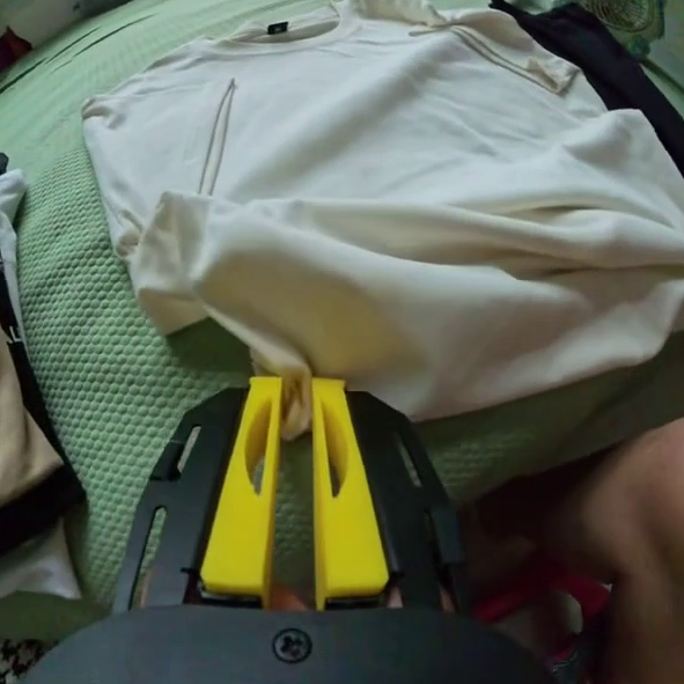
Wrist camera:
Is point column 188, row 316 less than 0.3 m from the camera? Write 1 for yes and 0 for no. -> 1
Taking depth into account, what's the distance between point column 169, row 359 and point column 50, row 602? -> 22.1 cm
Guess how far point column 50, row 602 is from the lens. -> 12.3 cm
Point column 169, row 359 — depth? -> 17.2 cm
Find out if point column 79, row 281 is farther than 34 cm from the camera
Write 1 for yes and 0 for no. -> 0
